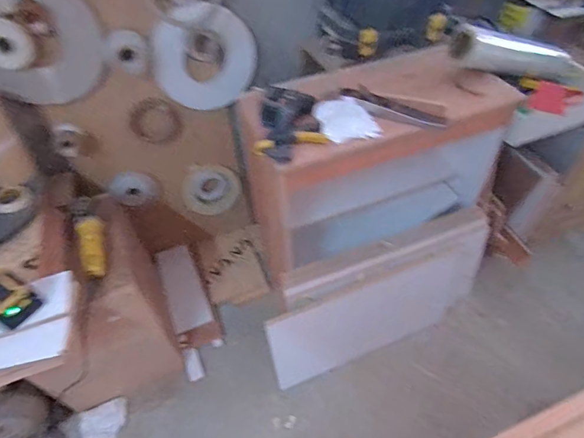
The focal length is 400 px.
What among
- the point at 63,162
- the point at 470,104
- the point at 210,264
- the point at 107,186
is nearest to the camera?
the point at 470,104

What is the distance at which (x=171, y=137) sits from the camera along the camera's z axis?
1.63 metres

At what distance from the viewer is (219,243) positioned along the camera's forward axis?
1906mm

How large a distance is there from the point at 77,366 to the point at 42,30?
3.294 ft

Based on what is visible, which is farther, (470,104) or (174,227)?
(174,227)

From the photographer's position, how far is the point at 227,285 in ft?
6.20

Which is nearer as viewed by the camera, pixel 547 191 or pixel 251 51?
pixel 251 51

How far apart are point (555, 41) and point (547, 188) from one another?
22.27 inches

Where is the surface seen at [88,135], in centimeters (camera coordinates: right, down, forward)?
(-72.2, -29.6, 142.0)

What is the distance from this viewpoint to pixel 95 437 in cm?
141.3

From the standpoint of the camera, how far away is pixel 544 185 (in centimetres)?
161.1

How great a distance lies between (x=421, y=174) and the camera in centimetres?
152.5

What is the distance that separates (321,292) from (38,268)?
86.1 cm

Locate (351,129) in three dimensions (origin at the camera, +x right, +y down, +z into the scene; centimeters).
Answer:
(16.5, -24.7, 109.7)

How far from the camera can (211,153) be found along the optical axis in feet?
5.64

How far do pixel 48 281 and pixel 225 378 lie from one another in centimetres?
80.0

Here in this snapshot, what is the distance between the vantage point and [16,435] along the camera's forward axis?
1.24 m

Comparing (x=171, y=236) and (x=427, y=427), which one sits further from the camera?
(x=171, y=236)

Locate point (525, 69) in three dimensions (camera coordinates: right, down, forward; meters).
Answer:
(0.709, -0.453, 1.208)

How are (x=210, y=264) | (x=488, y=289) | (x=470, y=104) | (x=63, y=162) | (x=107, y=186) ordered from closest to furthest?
(x=470, y=104)
(x=63, y=162)
(x=107, y=186)
(x=488, y=289)
(x=210, y=264)

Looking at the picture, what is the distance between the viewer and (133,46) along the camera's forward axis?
1290mm

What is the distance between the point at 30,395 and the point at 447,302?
5.119 feet

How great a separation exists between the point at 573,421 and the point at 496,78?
3.093 ft
